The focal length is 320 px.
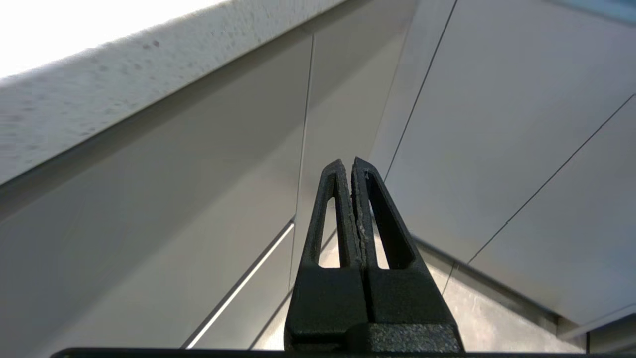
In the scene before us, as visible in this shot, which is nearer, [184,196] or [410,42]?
[184,196]

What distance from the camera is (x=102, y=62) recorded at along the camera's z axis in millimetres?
132

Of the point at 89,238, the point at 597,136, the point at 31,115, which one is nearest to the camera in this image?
the point at 31,115

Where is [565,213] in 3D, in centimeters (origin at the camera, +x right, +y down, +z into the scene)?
(52.6, 6.3, 68.0)

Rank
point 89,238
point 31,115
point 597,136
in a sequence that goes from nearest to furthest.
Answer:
1. point 31,115
2. point 89,238
3. point 597,136

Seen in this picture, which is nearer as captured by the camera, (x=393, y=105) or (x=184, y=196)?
(x=184, y=196)

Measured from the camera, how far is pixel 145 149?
0.203 meters

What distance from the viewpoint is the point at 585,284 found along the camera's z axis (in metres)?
0.760

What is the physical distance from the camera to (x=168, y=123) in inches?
8.25

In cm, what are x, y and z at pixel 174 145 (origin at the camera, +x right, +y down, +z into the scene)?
(-10.0, -2.6, 22.4)

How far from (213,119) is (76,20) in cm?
11.4

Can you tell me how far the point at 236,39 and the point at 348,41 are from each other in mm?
236

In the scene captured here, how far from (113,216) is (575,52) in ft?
2.178

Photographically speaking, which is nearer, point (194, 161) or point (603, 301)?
point (194, 161)

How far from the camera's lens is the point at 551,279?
2.640ft

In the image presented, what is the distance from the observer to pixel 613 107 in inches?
20.68

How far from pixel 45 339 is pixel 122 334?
3.07 inches

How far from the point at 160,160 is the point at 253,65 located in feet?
0.348

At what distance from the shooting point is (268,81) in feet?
0.945

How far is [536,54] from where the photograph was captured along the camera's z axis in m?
0.540

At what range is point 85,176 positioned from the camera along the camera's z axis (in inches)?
6.93

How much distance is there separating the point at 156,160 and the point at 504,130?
0.654m

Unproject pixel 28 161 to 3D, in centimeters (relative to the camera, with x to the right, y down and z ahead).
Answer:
(-11.3, -0.9, 12.5)
